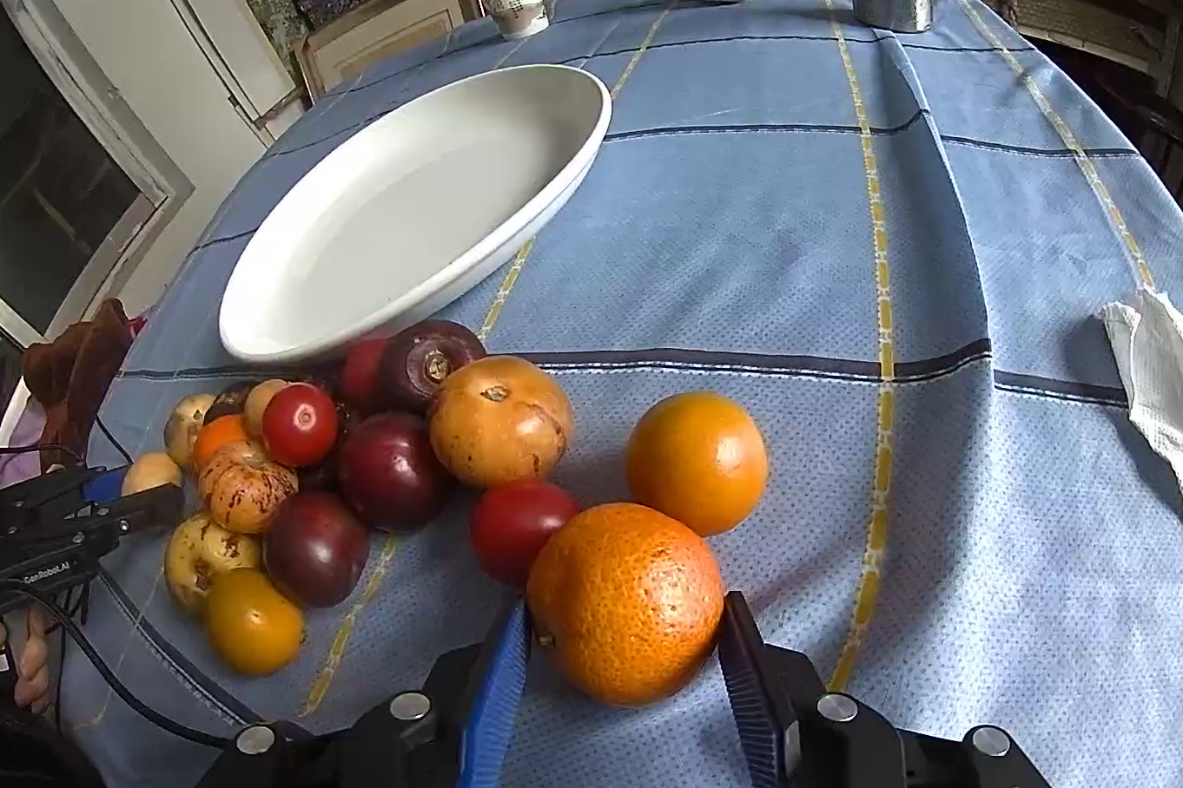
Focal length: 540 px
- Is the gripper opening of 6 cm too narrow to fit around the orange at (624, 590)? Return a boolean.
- false
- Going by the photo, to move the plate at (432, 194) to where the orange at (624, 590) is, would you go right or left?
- right
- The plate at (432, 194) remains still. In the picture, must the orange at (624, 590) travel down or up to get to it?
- up
